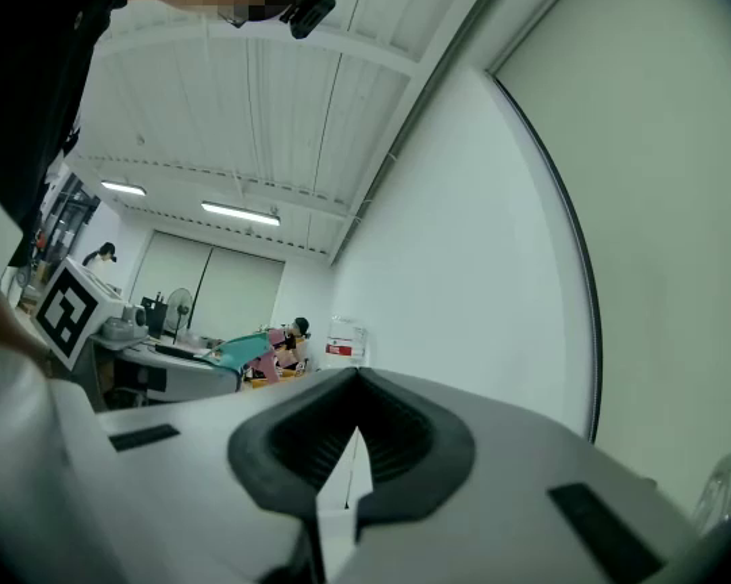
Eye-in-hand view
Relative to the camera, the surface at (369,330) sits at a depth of 135 cm.
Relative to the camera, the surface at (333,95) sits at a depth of 115 cm.
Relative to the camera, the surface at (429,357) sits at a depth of 69 cm.
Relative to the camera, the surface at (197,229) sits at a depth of 345 cm.
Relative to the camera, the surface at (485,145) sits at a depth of 55 cm.
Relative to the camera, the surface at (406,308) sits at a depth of 93 cm.
